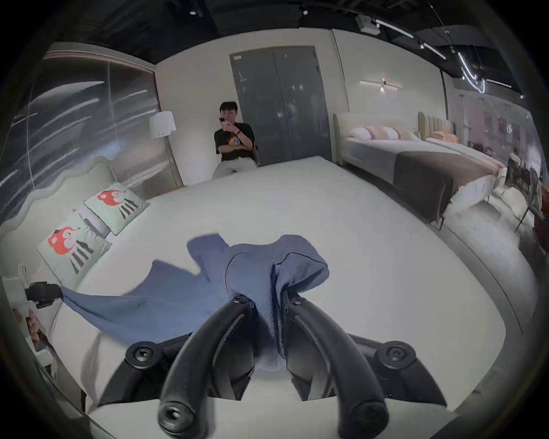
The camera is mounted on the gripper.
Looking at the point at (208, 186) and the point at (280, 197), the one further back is the point at (208, 186).
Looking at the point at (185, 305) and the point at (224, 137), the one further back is the point at (224, 137).
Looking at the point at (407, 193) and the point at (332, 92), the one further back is the point at (332, 92).
